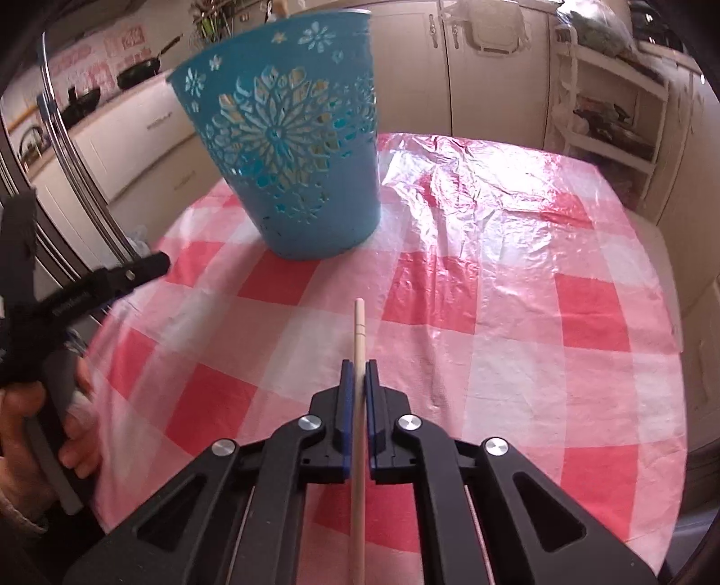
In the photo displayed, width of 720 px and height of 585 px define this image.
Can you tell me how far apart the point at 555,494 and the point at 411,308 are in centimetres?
12.6

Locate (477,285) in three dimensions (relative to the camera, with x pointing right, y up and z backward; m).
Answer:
(0.073, 0.010, -0.160)

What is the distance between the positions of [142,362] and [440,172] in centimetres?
32.0

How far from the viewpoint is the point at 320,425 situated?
7.6 centimetres

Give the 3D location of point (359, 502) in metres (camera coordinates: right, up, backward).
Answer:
(0.000, -0.082, -0.091)

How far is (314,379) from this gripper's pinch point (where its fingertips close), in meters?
0.03

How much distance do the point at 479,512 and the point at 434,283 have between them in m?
0.13

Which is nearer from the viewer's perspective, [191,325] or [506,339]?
[506,339]

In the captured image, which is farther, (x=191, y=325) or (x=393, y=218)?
(x=393, y=218)

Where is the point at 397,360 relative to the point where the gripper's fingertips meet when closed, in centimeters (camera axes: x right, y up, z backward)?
(1.8, 0.6, -1.2)

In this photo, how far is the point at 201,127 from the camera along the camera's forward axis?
115 mm

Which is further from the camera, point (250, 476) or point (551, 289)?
point (551, 289)

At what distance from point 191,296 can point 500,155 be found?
0.35 m

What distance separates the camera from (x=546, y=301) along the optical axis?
0.14m

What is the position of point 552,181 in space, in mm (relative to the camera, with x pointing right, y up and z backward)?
(199, 124, -215)

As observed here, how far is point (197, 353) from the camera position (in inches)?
6.52

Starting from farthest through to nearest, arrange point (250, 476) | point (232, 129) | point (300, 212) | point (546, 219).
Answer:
point (546, 219) → point (300, 212) → point (232, 129) → point (250, 476)

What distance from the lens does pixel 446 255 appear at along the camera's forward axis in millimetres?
179

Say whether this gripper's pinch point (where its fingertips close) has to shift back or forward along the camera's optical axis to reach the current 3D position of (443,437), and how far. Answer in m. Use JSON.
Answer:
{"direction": "back", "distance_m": 0.059}

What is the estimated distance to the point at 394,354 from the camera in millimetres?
144

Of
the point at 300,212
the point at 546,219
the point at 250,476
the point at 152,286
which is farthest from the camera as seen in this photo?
the point at 152,286

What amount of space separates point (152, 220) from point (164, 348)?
1.13m

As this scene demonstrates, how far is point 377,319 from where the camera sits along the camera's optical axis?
0.16 meters

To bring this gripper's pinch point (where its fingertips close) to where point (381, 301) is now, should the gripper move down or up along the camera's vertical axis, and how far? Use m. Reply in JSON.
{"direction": "up", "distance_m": 0.036}

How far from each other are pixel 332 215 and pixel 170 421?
17.3cm

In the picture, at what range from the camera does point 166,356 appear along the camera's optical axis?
6.63 inches

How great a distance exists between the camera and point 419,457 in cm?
6.5
